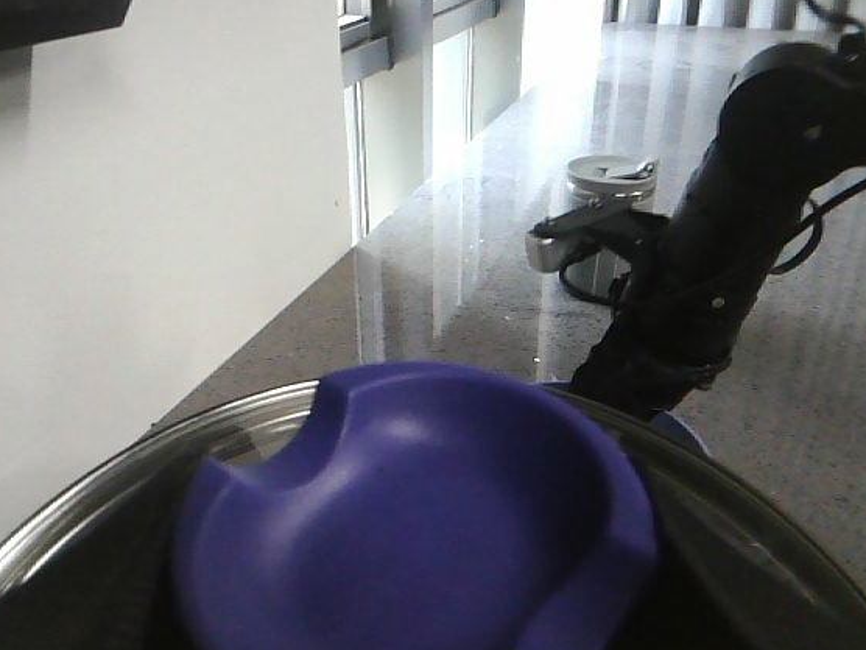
The Euclidean distance from the gripper fingertips to the blue saddle-shaped lid knob is 26 mm.
